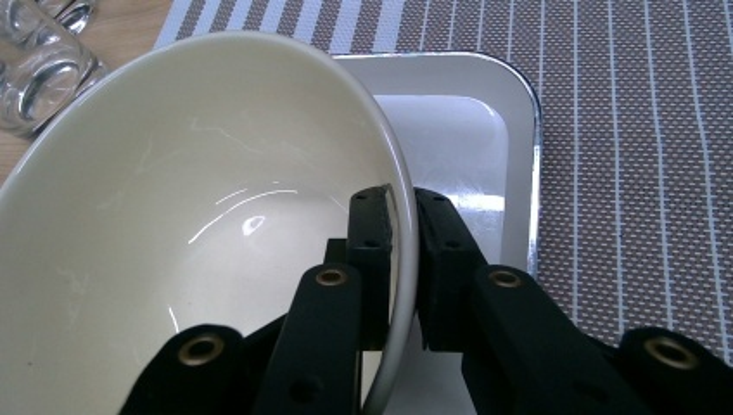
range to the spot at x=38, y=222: 94 mm.
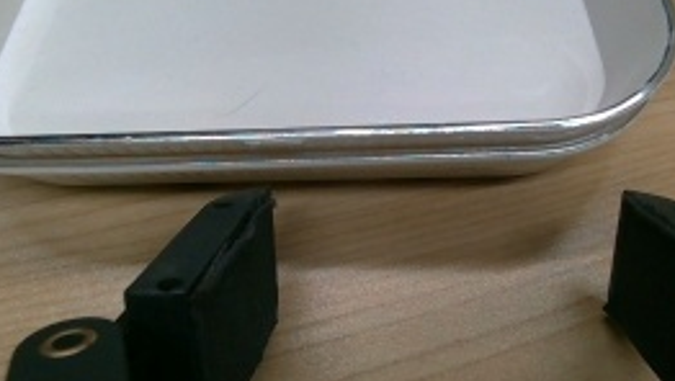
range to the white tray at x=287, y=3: 144 mm.
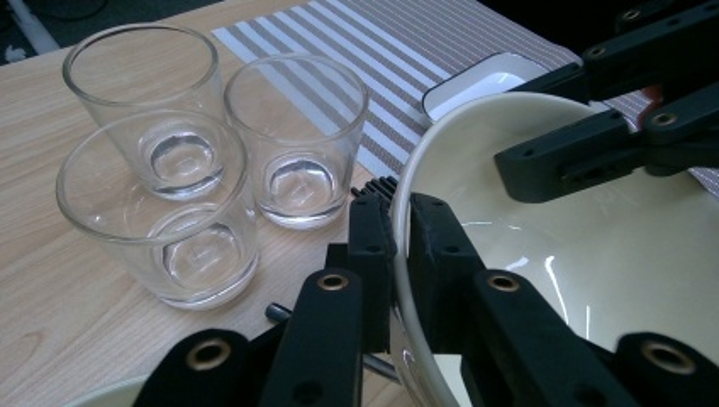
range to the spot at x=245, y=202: 163 mm.
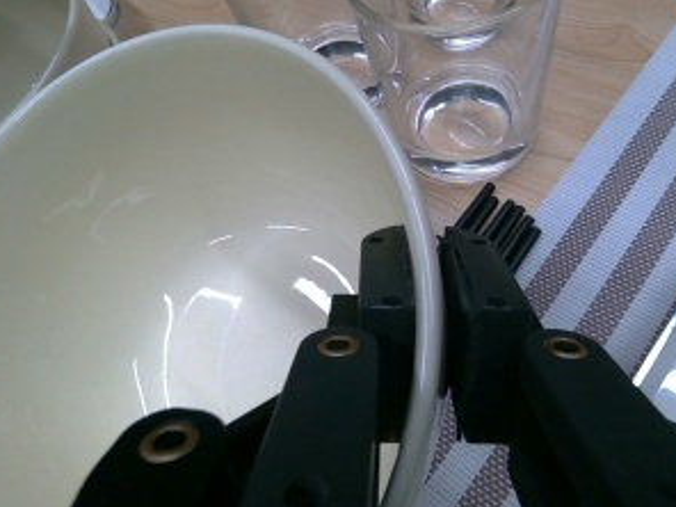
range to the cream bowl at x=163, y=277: 149 mm.
